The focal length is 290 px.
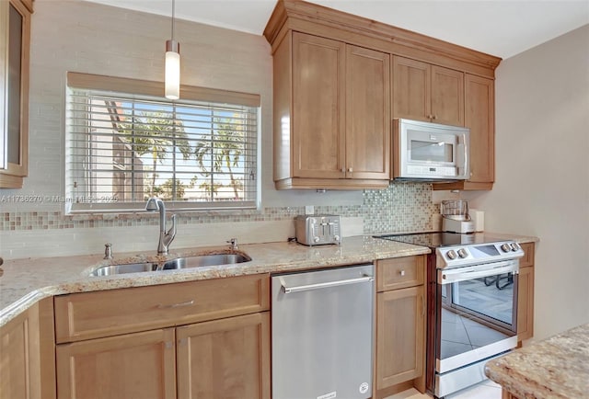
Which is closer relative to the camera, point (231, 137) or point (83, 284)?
point (83, 284)

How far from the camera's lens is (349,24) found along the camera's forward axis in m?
1.98

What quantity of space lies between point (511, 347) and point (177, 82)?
289 centimetres

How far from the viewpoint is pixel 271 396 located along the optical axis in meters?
1.54

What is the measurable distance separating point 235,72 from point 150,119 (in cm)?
67

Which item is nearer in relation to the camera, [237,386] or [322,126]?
[237,386]

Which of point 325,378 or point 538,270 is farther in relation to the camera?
point 538,270

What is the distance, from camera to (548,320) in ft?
7.54

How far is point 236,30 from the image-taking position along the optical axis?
2105 millimetres

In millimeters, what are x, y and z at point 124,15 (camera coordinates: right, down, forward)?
(-1076, -1170, 1864)

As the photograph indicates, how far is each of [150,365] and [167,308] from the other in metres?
0.26

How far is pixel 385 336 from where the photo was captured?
1.81m

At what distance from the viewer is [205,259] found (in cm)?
188

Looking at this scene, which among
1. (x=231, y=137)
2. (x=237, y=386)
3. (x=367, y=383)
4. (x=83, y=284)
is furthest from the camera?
(x=231, y=137)

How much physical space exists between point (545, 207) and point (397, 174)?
1.25 meters

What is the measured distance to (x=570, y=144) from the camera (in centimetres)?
218

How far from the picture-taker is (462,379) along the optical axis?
1.93 meters

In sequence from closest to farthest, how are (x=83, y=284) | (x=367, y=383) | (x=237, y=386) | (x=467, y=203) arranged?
(x=83, y=284) → (x=237, y=386) → (x=367, y=383) → (x=467, y=203)

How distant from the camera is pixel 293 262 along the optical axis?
1.57 metres

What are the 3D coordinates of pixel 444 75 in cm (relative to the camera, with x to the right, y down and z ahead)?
(122, -101, 239)

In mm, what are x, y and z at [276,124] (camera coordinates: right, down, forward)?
(-131, -549, 2154)

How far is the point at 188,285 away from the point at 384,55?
201 cm

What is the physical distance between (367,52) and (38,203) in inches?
90.5
